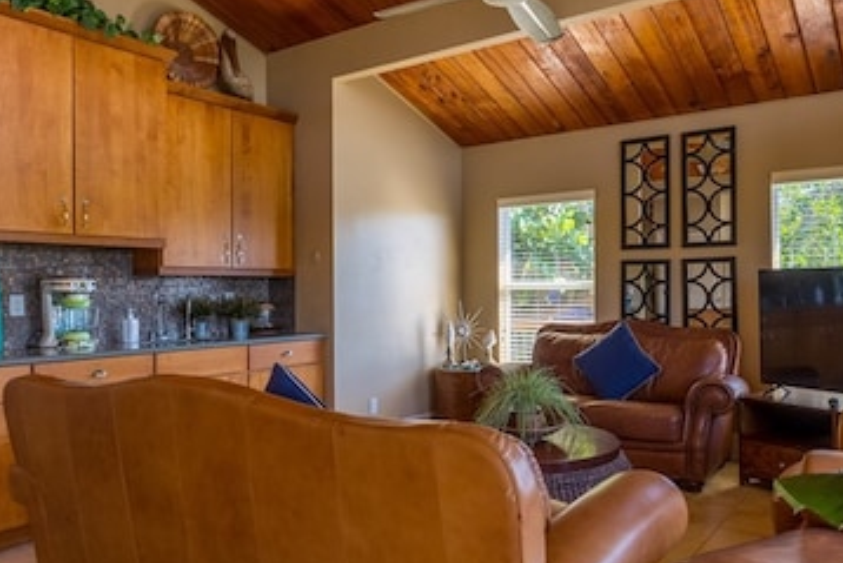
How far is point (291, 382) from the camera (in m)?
2.10
